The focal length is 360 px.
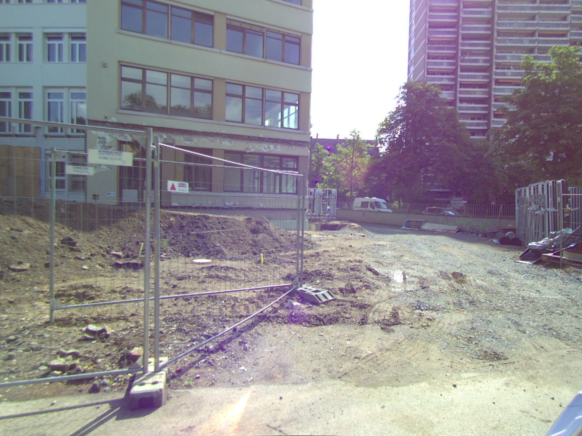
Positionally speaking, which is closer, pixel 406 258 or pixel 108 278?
pixel 108 278

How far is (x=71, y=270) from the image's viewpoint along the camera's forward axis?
22.4 ft

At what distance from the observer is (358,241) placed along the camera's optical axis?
50.8 feet

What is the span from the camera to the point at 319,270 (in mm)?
8378

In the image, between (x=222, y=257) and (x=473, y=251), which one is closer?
(x=222, y=257)

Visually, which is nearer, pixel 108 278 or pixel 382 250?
pixel 108 278

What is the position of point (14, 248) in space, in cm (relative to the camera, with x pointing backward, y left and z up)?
(-663, 496, -53)

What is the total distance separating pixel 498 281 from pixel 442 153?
24663 mm

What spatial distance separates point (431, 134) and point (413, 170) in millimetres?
3630

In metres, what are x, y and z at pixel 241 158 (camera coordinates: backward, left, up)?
(-25.49, 3.45, 4.04)

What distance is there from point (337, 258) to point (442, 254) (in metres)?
4.33

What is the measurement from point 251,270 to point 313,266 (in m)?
1.59

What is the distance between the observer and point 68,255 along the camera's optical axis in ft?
23.7

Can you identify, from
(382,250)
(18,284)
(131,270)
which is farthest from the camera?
(382,250)

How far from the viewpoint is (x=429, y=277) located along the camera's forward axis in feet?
27.4

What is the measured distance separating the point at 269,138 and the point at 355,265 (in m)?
16.0

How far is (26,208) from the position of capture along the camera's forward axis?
27.5 ft

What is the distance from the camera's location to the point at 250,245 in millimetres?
11461

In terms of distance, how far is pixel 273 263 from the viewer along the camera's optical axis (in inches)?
364

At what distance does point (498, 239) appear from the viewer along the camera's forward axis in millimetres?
16470

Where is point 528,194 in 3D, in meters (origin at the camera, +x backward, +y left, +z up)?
(-15.40, -10.31, 0.98)

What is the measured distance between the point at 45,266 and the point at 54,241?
881 millimetres

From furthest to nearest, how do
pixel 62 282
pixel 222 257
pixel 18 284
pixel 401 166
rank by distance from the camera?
pixel 401 166, pixel 222 257, pixel 62 282, pixel 18 284
